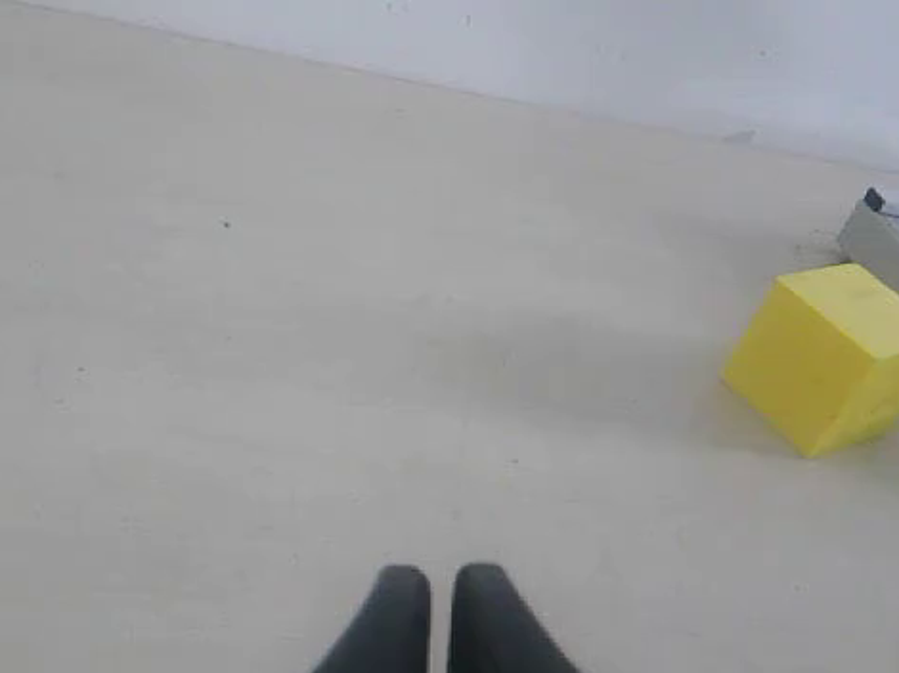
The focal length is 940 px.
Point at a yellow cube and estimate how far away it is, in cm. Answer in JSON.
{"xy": [838, 356], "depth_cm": 40.2}
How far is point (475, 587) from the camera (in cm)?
10.9
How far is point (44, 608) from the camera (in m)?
0.273
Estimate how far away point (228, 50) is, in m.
0.606
